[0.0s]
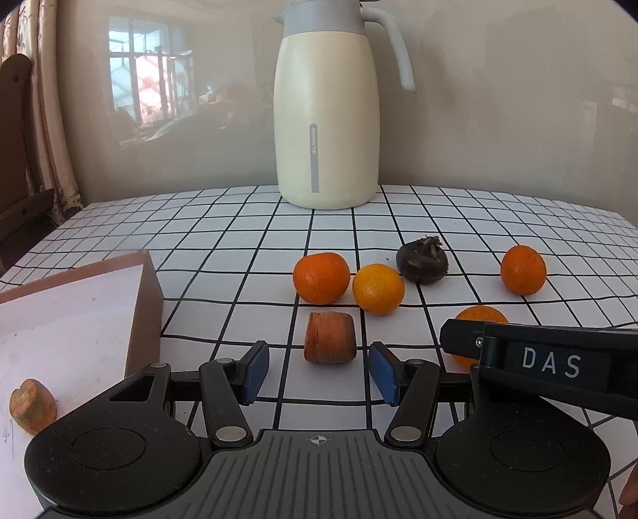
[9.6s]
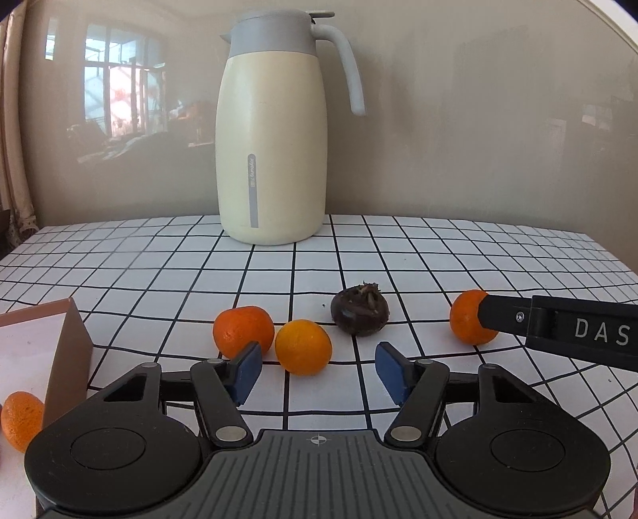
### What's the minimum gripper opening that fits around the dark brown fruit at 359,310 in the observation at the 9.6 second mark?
42 mm

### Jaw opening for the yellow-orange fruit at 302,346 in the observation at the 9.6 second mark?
35 mm

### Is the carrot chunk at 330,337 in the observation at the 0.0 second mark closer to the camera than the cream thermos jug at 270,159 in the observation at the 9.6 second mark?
yes

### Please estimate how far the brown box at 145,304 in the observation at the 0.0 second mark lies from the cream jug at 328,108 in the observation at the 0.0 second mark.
263 mm

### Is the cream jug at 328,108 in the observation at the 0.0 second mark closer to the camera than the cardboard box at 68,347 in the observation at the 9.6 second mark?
no

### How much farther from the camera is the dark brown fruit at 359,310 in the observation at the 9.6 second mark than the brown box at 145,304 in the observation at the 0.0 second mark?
40 mm

